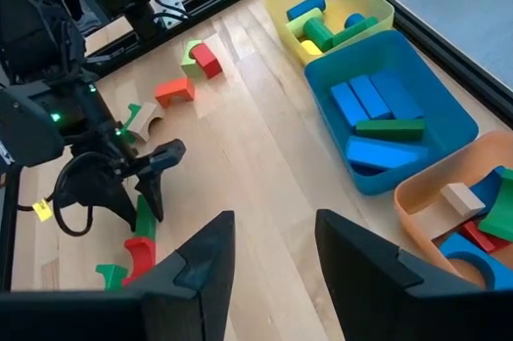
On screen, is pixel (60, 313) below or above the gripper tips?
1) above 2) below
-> 2) below
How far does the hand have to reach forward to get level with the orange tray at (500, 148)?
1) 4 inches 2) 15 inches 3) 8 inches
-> 3) 8 inches
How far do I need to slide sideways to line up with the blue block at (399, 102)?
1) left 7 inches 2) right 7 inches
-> 2) right 7 inches
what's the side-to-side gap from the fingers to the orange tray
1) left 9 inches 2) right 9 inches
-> 2) right 9 inches
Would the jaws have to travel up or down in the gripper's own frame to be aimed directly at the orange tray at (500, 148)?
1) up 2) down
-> 2) down
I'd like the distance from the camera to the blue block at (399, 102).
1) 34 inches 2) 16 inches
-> 2) 16 inches
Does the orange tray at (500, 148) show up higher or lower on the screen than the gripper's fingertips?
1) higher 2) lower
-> 1) higher
